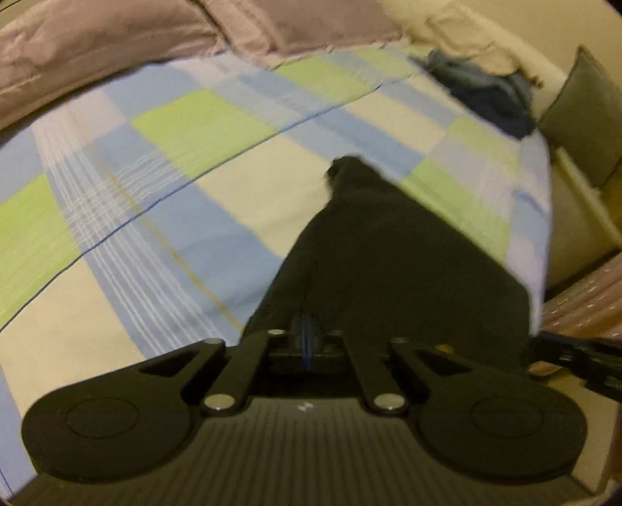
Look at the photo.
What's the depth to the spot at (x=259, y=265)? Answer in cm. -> 25.3
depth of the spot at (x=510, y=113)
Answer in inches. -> 22.1
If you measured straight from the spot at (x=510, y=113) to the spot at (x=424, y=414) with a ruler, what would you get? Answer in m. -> 0.824
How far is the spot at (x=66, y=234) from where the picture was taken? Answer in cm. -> 22.2
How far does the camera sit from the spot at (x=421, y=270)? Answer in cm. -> 23.6
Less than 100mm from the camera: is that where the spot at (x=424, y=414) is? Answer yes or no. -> Yes
